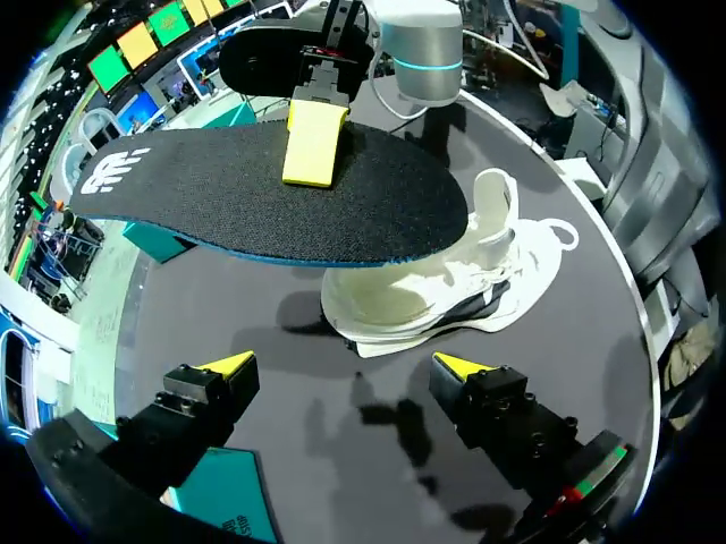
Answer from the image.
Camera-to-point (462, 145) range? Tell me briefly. Depth: 15.8 in.
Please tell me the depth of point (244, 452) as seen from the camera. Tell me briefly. 8.6 in from the camera.
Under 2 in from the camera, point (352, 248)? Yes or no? No
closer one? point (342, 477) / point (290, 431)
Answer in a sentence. Point (342, 477) is the nearer one.
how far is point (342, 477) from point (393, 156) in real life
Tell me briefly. About 12.1 in apart.
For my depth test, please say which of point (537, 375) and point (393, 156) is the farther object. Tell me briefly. Point (537, 375).
